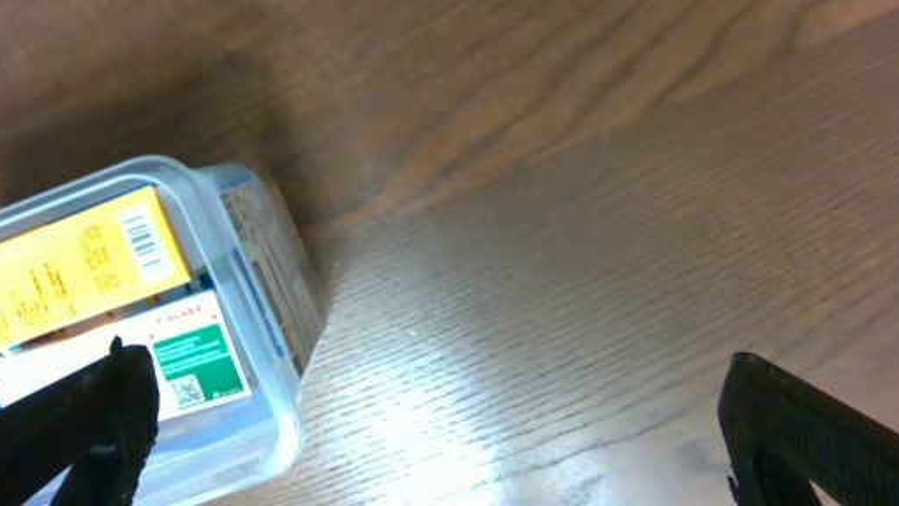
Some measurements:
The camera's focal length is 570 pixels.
Relative to my fingertips, how far to the side is the container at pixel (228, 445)? (in centimeters) left by 9.5 centimeters
Relative to my fingertips, how far to the side is the yellow box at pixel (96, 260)? (in centimeters) left by 13.2 centimeters
Estimate the distance from the camera to the container. (in centimeters) 25.7 centimeters
how far do I still have to push forward to be even with the yellow box
(in centimeters) 11.4 centimeters
